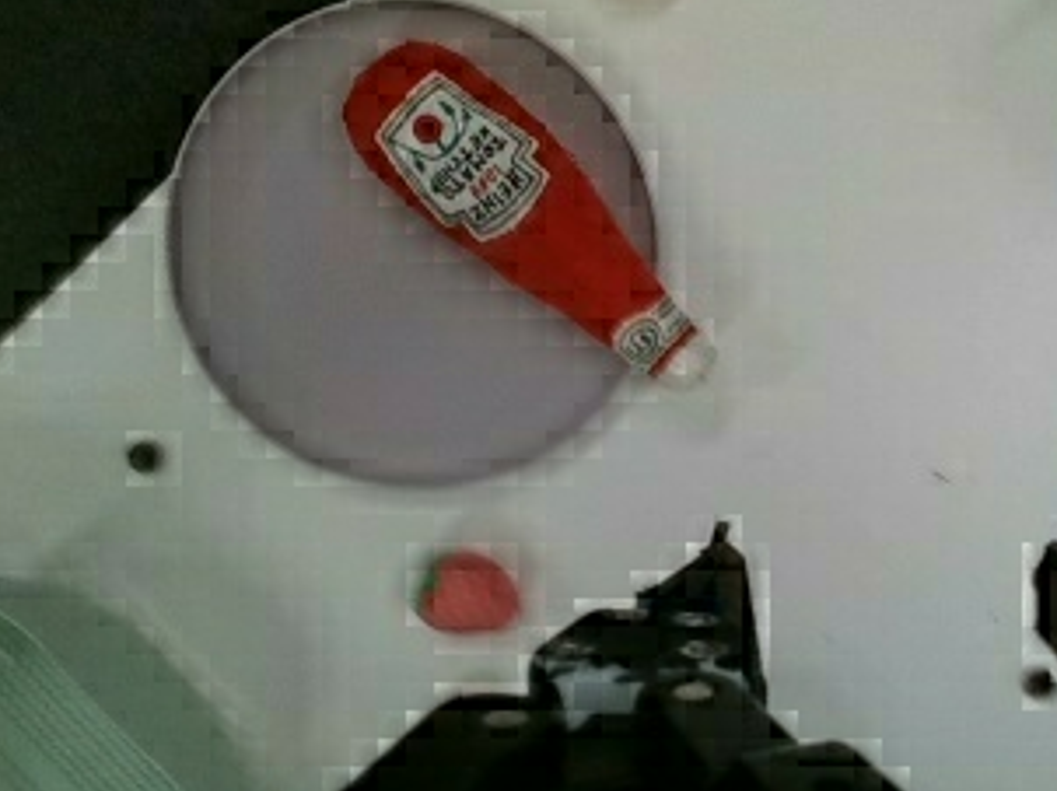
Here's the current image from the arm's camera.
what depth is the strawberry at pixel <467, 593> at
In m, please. 0.539 metres
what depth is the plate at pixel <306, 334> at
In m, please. 0.542 metres
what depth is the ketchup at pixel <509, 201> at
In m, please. 0.504 metres
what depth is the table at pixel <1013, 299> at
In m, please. 0.566 metres
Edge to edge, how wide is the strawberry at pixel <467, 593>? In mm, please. 48 millimetres
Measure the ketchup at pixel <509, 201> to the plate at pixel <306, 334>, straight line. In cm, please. 12.9 centimetres
